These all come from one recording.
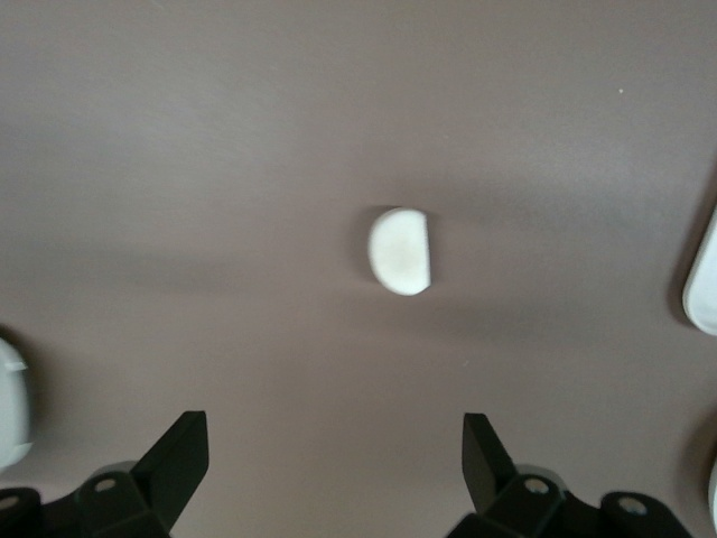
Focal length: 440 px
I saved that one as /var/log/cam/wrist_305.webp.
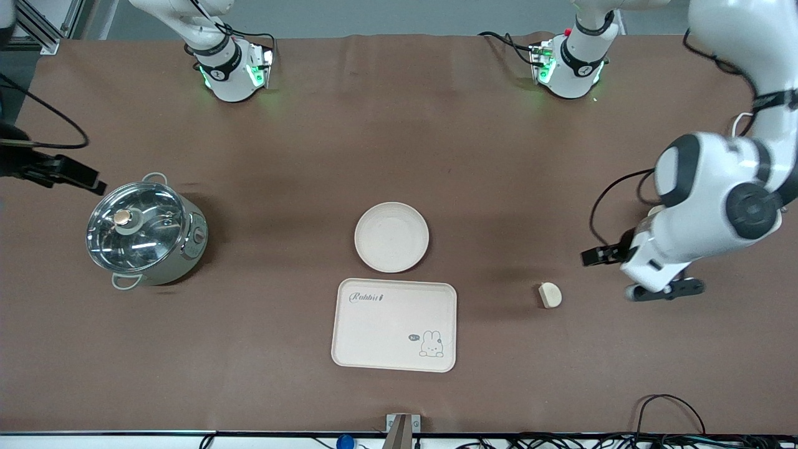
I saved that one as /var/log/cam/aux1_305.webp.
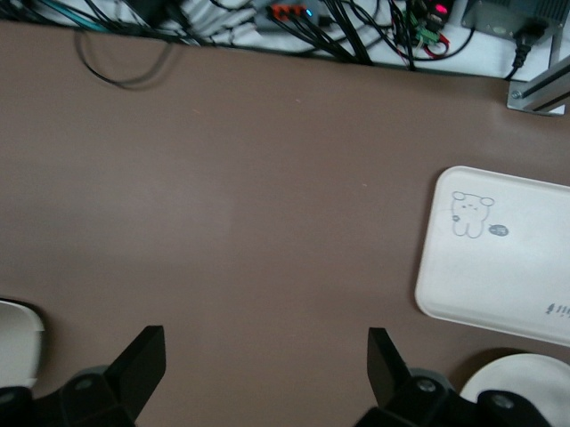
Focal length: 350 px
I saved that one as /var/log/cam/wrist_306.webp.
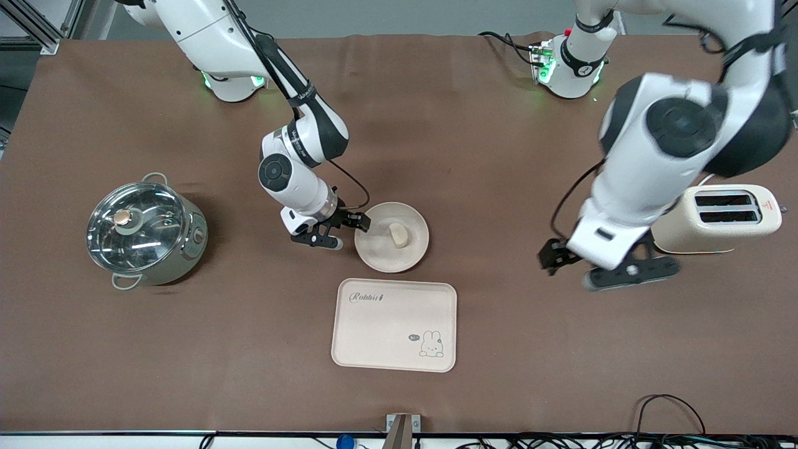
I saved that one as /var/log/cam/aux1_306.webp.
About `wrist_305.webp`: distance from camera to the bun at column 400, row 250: 31.5 centimeters.
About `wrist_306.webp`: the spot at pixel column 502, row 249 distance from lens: 49.0 centimeters.
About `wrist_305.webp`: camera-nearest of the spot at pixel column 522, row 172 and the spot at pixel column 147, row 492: The spot at pixel column 147, row 492.
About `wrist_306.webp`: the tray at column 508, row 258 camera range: 48.9 centimeters.
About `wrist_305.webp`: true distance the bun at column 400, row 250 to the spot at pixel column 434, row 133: 9.4 centimeters.
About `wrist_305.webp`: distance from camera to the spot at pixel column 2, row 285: 35.2 centimeters.
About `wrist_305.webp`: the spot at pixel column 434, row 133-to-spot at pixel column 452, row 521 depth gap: 8.5 centimeters.
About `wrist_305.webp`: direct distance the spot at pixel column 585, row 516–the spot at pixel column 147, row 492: 11.1 centimeters.
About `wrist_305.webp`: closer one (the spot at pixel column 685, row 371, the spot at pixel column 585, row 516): The spot at pixel column 585, row 516.
